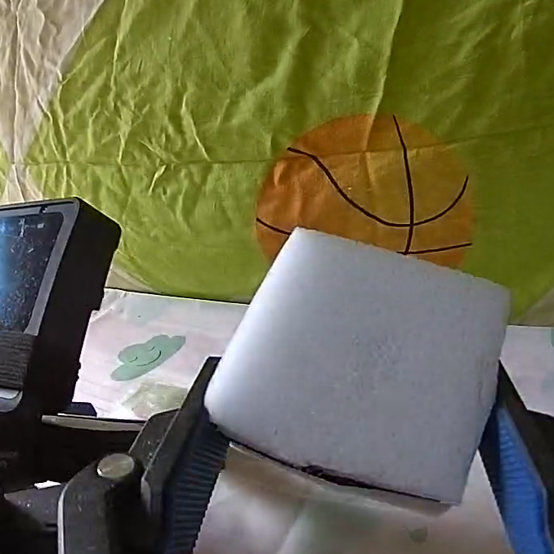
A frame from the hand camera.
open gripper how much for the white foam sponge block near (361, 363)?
Approximately 0.057 metres
